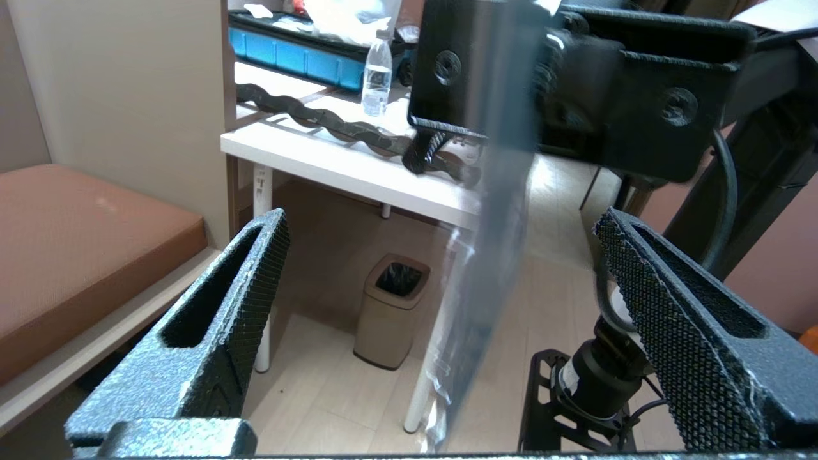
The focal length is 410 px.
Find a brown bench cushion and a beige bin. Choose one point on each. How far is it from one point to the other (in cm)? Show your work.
Brown bench cushion: at (83, 237), depth ≈ 77.1 cm
Beige bin: at (392, 310), depth ≈ 117.3 cm
Difference in the image plane ≈ 60.4 cm
Depth difference = 117.3 - 77.1 = 40.2 cm
Total distance = √(difference in the image plane² + depth difference²) = √(60.4² + 40.2²) = 72.6 cm
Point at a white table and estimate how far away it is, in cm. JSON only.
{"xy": [358, 166], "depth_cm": 80.0}
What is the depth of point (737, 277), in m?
1.78
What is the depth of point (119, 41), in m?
0.78
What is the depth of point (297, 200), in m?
2.02
